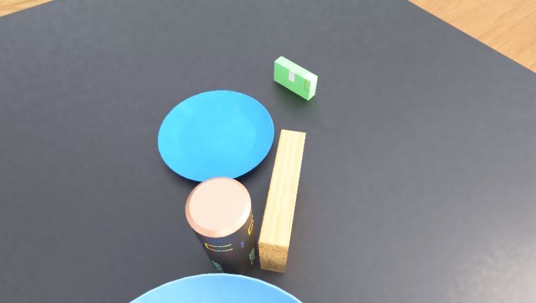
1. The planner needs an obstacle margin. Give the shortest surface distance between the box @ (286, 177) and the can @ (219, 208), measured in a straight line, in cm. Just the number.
0.8
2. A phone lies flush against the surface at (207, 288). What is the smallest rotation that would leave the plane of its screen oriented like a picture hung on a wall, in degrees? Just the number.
26
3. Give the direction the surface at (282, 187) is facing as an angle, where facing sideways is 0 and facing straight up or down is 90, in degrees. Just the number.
90
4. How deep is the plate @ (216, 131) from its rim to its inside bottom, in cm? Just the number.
1.1
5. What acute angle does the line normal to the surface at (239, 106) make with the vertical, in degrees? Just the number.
22
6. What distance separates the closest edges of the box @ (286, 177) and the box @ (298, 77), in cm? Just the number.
13.9
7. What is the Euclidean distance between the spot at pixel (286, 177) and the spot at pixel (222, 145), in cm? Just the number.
16.0
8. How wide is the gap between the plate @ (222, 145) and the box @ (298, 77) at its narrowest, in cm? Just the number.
6.4
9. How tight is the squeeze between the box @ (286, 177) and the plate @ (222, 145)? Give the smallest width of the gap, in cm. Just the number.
2.5
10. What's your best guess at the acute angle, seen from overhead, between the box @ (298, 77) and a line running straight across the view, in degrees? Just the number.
41
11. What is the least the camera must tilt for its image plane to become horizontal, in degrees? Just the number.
34
